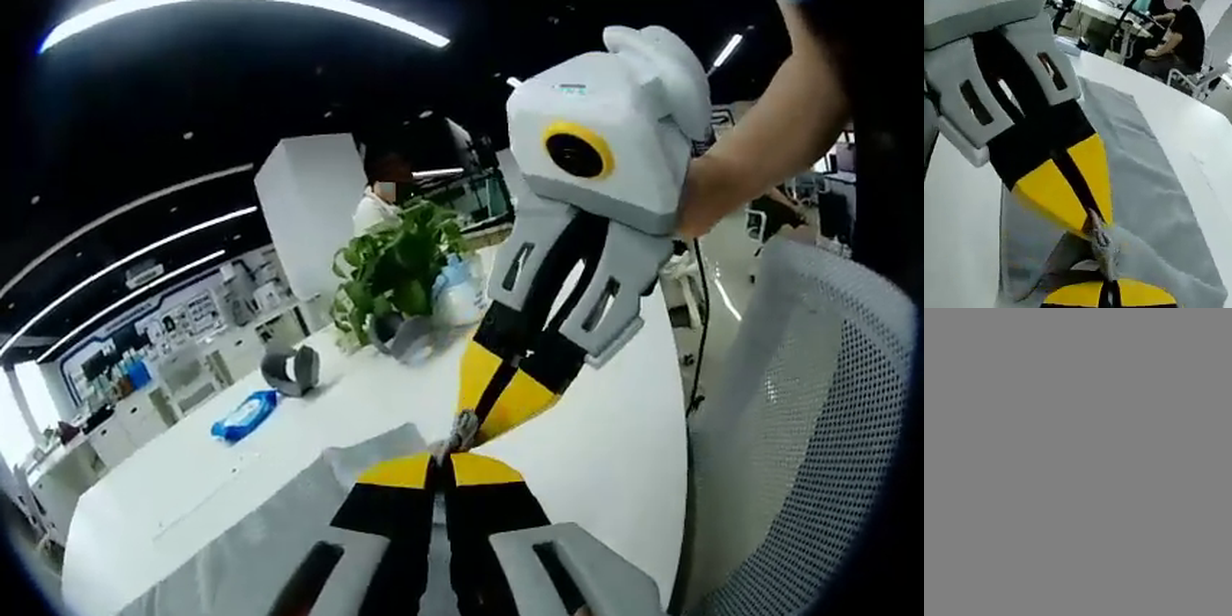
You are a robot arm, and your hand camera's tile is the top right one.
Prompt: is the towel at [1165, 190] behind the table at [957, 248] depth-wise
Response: yes

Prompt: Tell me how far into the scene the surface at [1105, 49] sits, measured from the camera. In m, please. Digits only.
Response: 2.249

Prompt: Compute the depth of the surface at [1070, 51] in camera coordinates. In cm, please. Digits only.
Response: 72.6

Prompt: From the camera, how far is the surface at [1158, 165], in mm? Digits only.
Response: 483

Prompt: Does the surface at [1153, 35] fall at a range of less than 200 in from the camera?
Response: yes

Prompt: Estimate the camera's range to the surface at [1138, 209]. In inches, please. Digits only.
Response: 14.3

